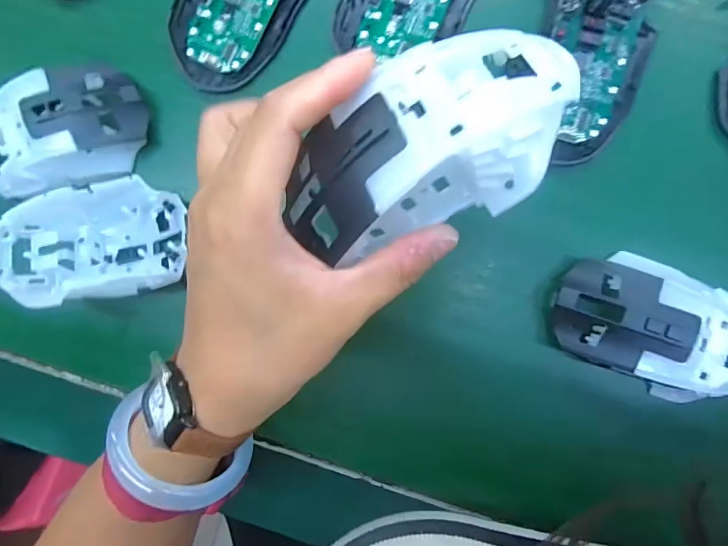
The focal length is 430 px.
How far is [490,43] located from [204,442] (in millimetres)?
185

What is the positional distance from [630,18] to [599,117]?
0.06m

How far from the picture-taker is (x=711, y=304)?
9.18 inches

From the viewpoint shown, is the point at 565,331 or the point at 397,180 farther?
the point at 565,331

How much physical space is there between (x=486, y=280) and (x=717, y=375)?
0.440 feet

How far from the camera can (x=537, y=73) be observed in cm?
14.8

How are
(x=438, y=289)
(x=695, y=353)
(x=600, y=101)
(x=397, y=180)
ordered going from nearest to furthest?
1. (x=397, y=180)
2. (x=695, y=353)
3. (x=600, y=101)
4. (x=438, y=289)

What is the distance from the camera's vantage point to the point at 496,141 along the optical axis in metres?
0.14

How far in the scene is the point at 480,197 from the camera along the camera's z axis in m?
0.15

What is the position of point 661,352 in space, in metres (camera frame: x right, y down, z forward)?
(0.153, 0.041, 0.229)

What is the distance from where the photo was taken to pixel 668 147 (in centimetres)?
26.8

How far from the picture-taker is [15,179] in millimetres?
257

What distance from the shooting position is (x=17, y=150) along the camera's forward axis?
24.9 centimetres

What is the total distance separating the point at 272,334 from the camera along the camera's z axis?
0.15 metres

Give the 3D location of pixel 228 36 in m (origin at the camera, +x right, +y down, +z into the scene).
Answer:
(-0.087, -0.151, 0.269)

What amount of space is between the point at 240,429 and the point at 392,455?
0.17 m

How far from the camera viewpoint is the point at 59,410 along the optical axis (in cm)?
27.9

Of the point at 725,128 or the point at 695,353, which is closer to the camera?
the point at 695,353

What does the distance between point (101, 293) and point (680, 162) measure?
36.8cm

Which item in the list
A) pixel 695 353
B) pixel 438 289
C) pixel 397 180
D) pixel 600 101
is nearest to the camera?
pixel 397 180

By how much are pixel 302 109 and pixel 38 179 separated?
0.22 meters

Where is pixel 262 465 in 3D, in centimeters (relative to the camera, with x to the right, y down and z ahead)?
(-6.7, 12.6, 27.7)
